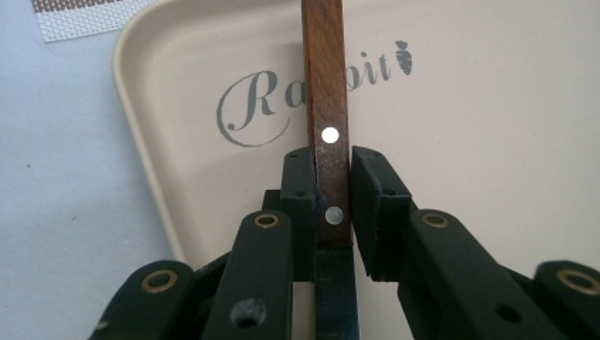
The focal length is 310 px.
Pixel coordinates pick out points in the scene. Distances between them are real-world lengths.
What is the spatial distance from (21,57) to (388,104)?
0.150 meters

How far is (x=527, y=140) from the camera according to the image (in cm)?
15.1

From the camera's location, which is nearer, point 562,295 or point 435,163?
point 562,295

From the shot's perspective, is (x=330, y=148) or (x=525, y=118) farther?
(x=525, y=118)

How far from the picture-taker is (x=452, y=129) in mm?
144

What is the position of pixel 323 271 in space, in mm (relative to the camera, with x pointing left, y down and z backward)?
(-7, 30, -91)

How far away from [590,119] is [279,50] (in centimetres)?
17.0

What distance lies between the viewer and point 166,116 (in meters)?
0.118

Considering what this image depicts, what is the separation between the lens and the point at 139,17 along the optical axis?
0.116m

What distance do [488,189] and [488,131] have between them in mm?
30

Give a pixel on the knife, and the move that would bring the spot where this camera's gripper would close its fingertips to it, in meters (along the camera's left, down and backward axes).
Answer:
[326,106], offset (0.001, -0.027, 0.017)

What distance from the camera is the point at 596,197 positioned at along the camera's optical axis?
148 millimetres

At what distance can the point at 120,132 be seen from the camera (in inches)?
4.53

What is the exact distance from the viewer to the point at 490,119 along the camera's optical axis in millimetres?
151

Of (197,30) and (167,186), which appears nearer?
(167,186)

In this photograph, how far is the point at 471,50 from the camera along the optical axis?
0.163 meters

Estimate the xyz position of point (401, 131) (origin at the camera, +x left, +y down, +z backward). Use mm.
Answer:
(-45, -18, -138)

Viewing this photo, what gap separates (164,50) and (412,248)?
0.391 ft
